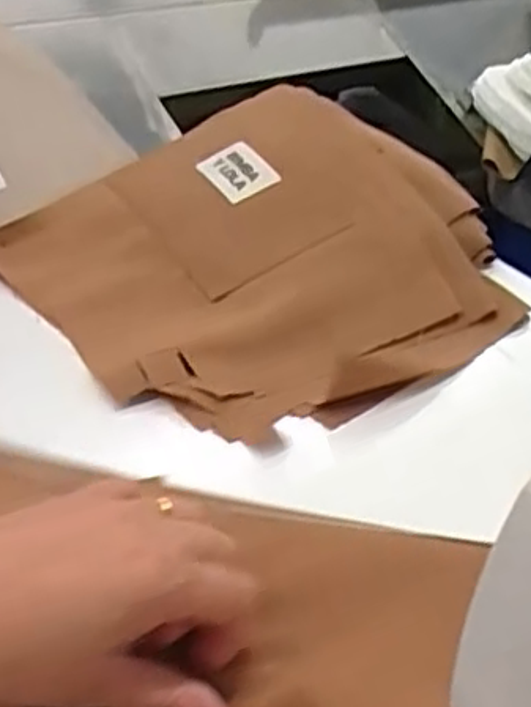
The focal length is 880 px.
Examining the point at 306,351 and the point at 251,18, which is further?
the point at 251,18

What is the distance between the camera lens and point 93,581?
0.318 m

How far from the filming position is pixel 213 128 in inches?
27.33

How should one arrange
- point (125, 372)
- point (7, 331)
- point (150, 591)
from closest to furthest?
point (150, 591) < point (125, 372) < point (7, 331)

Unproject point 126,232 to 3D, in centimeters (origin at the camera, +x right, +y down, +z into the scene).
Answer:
(-9.5, -8.3, 64.7)

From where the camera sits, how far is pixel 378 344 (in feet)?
1.835

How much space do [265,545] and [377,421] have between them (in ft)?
0.416

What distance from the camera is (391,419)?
1.666 feet

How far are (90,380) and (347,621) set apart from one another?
23.4cm

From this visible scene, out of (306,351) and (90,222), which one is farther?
(90,222)

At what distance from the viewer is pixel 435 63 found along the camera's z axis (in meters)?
1.217

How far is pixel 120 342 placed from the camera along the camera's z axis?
553 mm

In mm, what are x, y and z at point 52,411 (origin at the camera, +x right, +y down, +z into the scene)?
(-119, 35, 521)

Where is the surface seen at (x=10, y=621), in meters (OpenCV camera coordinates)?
(-0.087, 0.092, 0.309)

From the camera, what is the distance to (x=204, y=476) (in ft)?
1.568

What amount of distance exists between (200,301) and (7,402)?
5.26 inches

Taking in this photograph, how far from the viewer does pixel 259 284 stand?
22.96 inches

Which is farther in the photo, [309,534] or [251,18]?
[251,18]

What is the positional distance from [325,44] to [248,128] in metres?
0.460

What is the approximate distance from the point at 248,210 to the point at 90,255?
113mm

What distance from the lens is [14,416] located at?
0.518 meters

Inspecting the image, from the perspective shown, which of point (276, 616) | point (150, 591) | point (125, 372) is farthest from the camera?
point (125, 372)

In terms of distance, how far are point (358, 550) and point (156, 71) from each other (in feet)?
2.455
